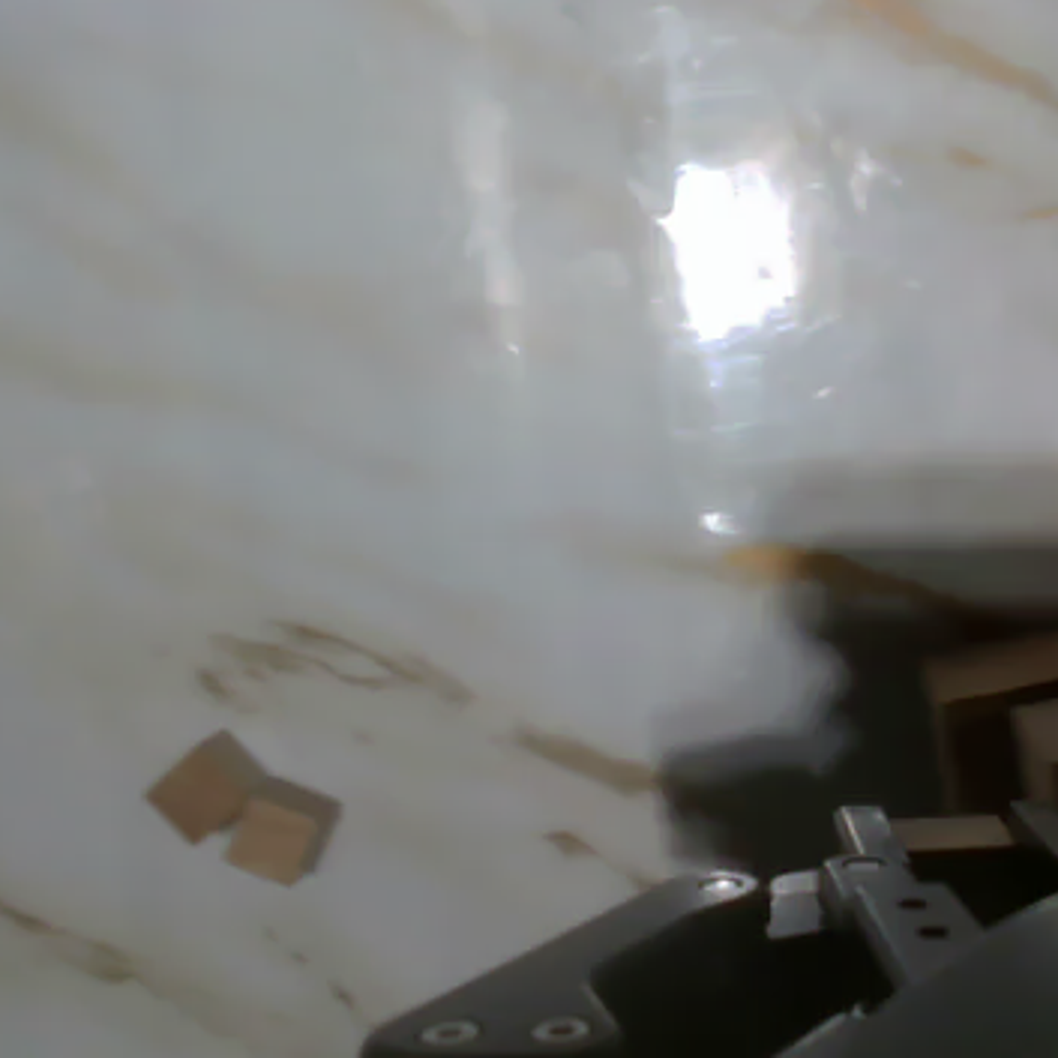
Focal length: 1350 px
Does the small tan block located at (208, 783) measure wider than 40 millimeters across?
No.
